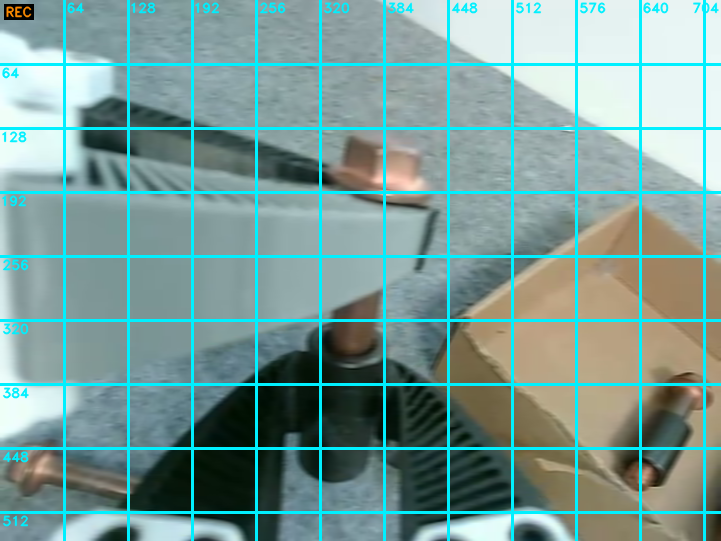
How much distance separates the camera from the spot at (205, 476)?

About 8.4 cm from the camera.

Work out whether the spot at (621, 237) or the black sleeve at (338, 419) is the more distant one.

The spot at (621, 237) is further.

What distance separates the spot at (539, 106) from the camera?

Close to 47.3 cm.

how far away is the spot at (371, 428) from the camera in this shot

The depth is 11.7 cm.

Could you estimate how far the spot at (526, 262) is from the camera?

Depth: 32.7 cm.

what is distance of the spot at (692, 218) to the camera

39.8 cm.

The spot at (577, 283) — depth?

The depth is 31.9 cm.

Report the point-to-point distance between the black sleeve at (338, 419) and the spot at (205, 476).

My estimate is 3.4 cm.

